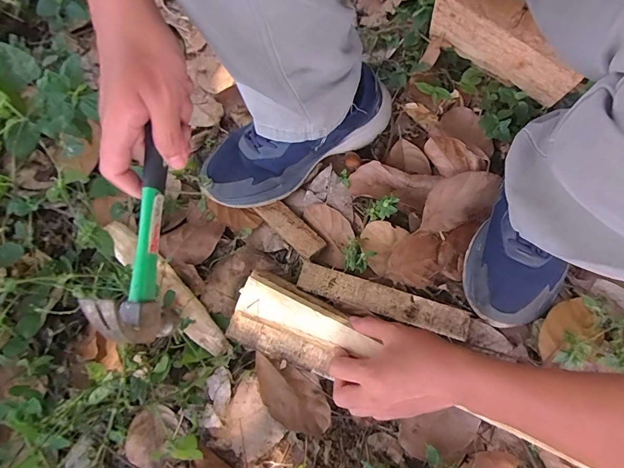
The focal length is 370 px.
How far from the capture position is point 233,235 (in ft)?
1.701

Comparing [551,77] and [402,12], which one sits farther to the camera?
[402,12]

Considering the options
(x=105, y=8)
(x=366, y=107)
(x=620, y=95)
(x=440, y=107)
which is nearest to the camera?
(x=620, y=95)

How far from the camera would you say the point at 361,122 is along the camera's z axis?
49.6 centimetres

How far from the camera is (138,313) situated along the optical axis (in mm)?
294

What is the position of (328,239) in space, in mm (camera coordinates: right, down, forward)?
(23, 7, 509)

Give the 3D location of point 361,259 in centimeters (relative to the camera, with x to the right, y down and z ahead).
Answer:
(6.3, 3.1, 46.0)

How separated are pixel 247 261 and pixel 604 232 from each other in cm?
38.7

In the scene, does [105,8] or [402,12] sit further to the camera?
[402,12]

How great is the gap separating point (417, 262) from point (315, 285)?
13.5 cm

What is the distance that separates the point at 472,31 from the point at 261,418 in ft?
1.836

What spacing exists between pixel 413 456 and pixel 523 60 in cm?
50.2

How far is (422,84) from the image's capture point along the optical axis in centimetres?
51.7

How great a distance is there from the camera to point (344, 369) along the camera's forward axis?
0.364 metres

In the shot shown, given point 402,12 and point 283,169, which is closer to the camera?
point 283,169

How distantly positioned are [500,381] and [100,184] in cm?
47.1

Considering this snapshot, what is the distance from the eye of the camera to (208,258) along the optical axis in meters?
0.497

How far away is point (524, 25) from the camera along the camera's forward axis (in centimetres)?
42.4

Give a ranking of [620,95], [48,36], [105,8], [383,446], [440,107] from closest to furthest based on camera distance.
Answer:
1. [620,95]
2. [105,8]
3. [383,446]
4. [440,107]
5. [48,36]

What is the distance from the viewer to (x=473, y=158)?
1.573ft

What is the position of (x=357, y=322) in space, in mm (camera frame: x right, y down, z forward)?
(51, 99, 409)

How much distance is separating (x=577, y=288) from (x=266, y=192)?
1.400 feet

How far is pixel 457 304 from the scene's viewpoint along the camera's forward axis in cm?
46.3
